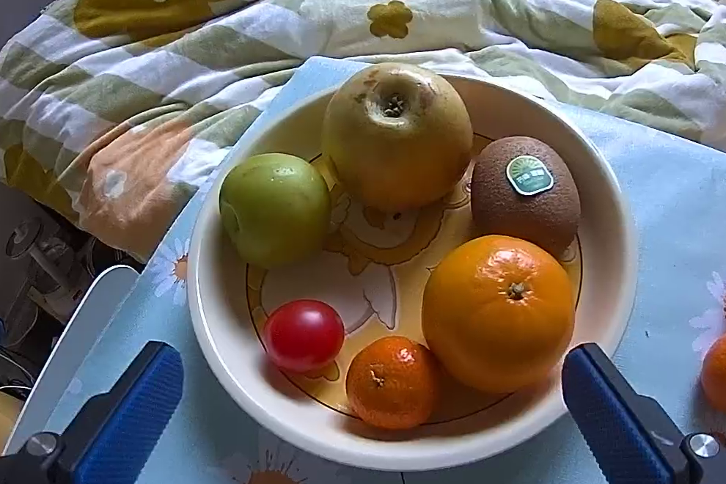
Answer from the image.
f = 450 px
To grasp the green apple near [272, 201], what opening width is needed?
5.0 cm
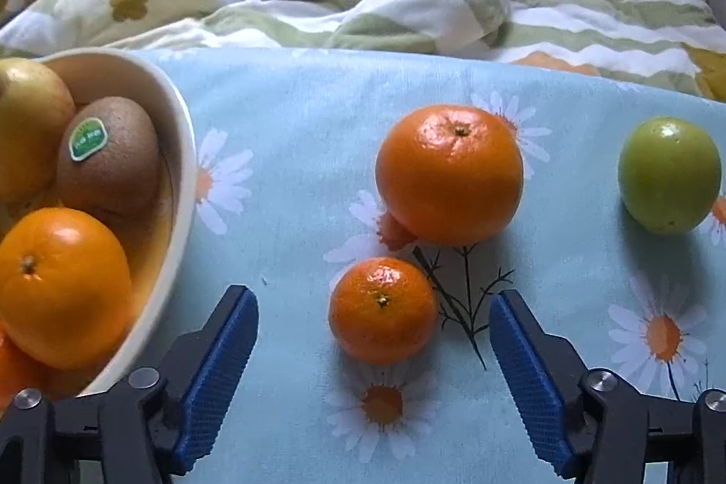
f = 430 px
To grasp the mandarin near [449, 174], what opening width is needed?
5.5 cm
